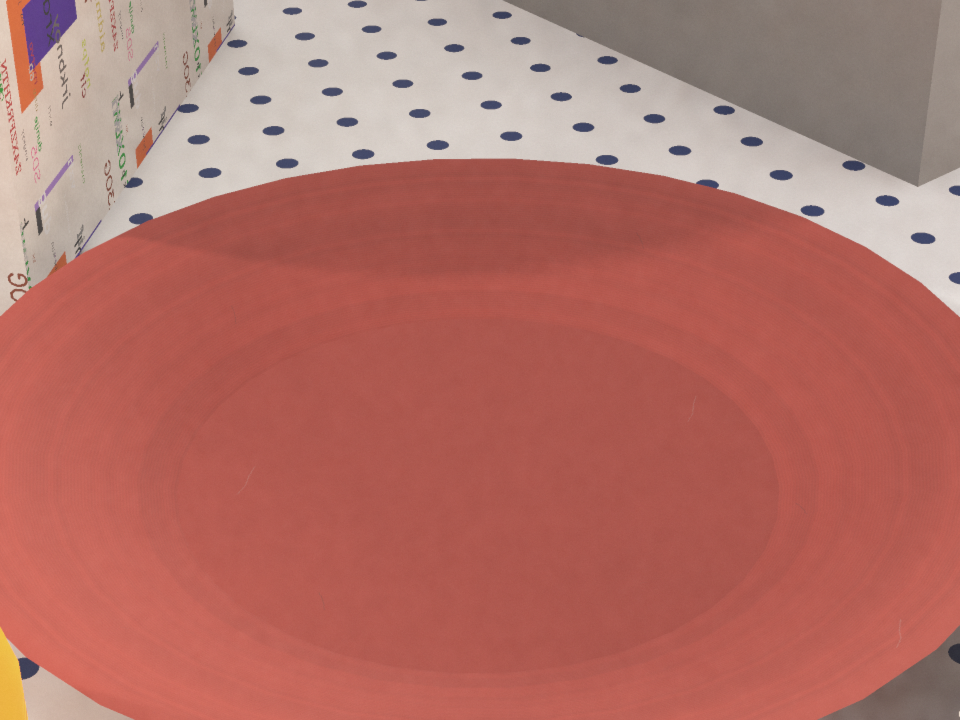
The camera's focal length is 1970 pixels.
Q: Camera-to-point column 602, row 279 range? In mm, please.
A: Roughly 394 millimetres from the viewpoint.
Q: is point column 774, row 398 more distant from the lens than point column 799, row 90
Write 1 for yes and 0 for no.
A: 0
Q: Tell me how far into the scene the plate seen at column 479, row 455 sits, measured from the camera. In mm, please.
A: Close to 352 millimetres.
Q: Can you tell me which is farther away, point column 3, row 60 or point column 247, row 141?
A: Point column 247, row 141, I'd say.
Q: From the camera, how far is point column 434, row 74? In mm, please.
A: That's 500 millimetres.
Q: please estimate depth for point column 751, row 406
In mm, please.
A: About 363 millimetres.
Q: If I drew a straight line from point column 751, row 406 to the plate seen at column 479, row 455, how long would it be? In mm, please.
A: My estimate is 52 millimetres.
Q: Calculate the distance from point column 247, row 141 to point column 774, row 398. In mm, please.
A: My estimate is 163 millimetres.
